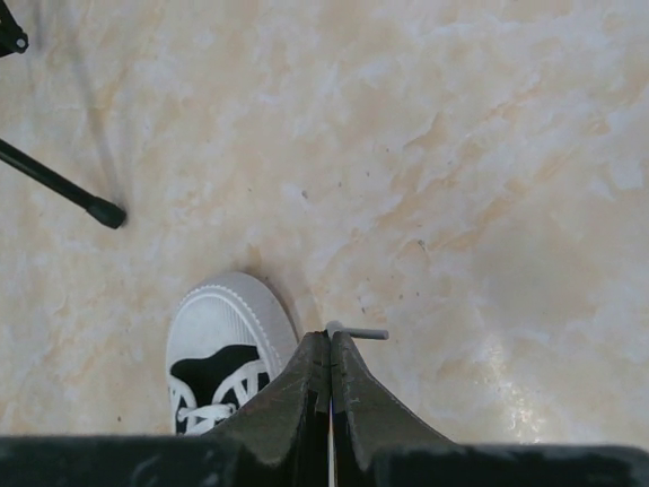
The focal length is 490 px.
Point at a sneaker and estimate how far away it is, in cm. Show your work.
Pixel: (234, 341)
Opposite edges: (169, 388), (275, 298)
Size in the image = sqrt((275 - 169)**2 + (388 - 298)**2) = 139 px
True size ~ 8.8 cm
Depth = focal length * true size / size in the image = 490 * 8.8 / 139 = 31.0 cm
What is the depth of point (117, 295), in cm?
39.5
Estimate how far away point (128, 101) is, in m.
0.391
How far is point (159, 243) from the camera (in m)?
0.372
